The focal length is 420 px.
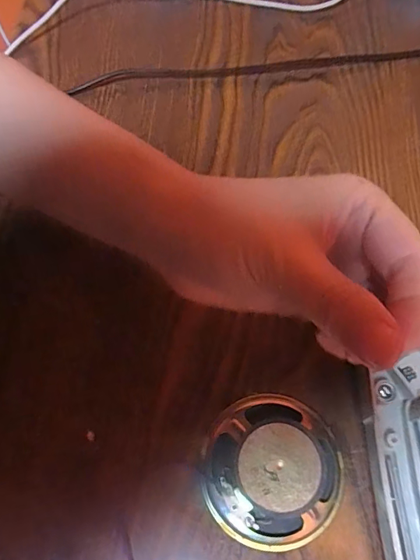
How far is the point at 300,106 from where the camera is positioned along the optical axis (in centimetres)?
31.7

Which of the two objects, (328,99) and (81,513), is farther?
(328,99)

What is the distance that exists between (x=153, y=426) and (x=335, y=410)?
10.1cm

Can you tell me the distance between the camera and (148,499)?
21.1 cm

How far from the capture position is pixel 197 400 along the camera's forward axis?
232 mm

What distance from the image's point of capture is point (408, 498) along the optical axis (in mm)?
205

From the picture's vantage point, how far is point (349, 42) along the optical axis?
13.92 inches

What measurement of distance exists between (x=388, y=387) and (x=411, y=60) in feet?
0.869

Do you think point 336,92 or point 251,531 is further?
point 336,92

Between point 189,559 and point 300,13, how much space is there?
39.1 centimetres

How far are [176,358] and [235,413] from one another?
4.6 cm

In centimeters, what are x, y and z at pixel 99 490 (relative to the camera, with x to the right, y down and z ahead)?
(-5.7, 10.9, 21.4)

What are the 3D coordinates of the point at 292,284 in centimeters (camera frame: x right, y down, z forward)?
(2.5, 0.2, 12.9)

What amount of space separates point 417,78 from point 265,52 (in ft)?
0.391

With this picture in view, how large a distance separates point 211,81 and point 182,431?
0.830 feet

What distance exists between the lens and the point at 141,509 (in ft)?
0.688

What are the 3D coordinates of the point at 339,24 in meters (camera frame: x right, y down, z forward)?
(0.105, -0.207, 0.353)

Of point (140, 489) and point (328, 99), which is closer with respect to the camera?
point (140, 489)

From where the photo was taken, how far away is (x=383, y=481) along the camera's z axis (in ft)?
0.620

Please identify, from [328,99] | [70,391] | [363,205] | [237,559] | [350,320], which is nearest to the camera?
[350,320]

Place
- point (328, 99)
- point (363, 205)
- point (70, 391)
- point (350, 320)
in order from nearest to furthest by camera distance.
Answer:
point (350, 320) < point (363, 205) < point (70, 391) < point (328, 99)

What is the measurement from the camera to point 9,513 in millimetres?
211

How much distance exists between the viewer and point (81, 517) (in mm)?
210
